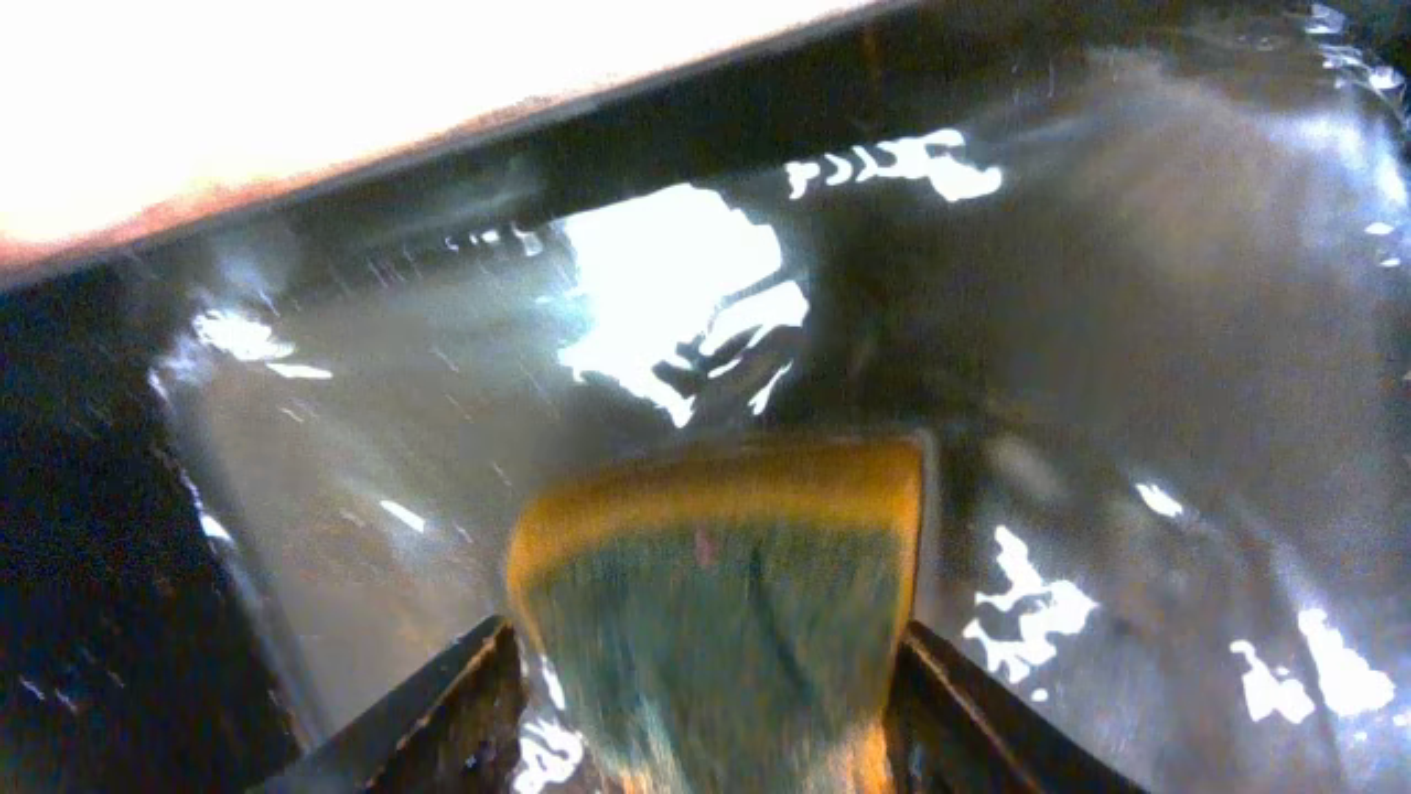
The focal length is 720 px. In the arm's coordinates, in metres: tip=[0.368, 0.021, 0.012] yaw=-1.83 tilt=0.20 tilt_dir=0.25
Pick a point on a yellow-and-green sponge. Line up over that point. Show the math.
Yellow-and-green sponge: pixel (717, 561)
Where the gripper would land: (697, 656)
Gap right in the picture ≈ 0.003 m
Gap up in the picture ≈ 0.019 m
Picture right, in the arm's axes = (cos(yaw), sin(yaw)) = (cos(-1.83), sin(-1.83)) = (-0.256, -0.967)
Picture up, in the arm's axes = (-sin(yaw), cos(yaw)) = (0.967, -0.256)
Move = gap right × picture right + gap up × picture up = 0.003 × (-0.256, -0.967) + 0.019 × (0.967, -0.256) = (0.018, -0.008) m
Target = tip + move = (0.368, 0.021) + (0.018, -0.008) = (0.386, 0.013) m
Distance to move = √(0.018² + (-0.008)²) = 0.01970 m
Lined up before the move (within 0.02 m)? 0.01970 < 0.02, so yes
